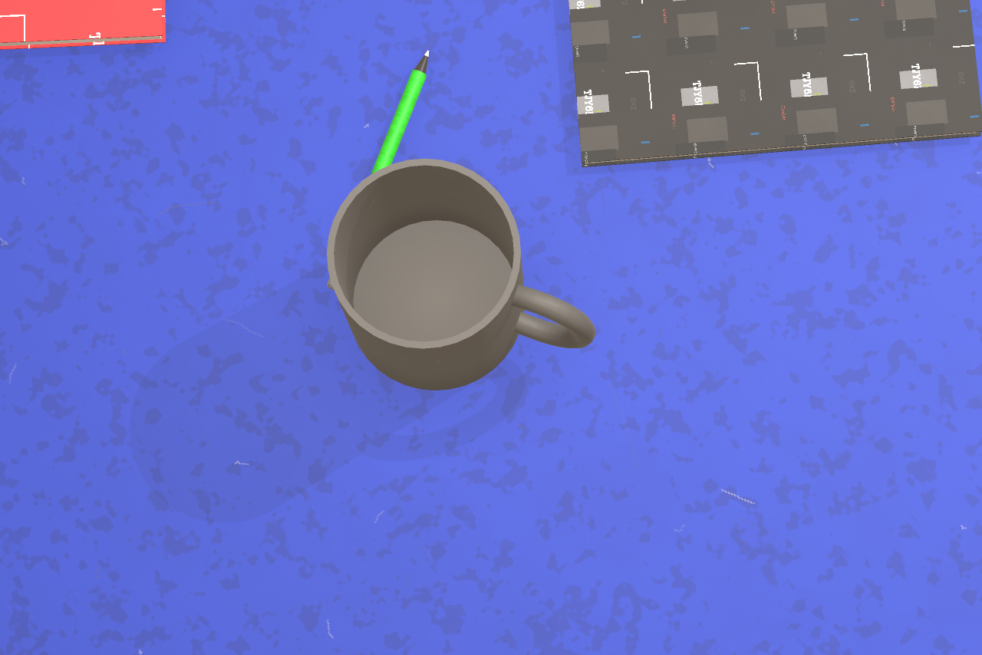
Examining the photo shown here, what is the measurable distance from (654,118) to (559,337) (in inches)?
4.77

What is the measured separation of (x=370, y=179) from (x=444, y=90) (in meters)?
0.134

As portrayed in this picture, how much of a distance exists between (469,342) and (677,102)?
184 mm

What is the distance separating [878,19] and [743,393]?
0.619 feet

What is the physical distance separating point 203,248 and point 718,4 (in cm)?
26.8

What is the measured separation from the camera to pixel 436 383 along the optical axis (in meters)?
1.273

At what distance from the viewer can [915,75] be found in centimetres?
130.4

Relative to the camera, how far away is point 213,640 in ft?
4.182

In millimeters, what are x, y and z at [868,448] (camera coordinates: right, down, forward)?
(174, 56, 1282)

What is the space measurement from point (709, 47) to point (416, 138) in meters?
0.144

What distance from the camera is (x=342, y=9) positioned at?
1.328 m

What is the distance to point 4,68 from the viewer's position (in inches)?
52.25

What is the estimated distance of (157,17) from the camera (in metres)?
1.317

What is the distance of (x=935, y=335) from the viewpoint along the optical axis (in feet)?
4.235

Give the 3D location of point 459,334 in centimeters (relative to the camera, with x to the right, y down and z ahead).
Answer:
(-1.3, 0.3, 118.4)

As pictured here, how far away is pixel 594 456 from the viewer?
50.59 inches

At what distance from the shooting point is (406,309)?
1296mm

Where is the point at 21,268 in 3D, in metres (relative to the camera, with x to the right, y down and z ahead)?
(-0.221, -0.028, 1.309)
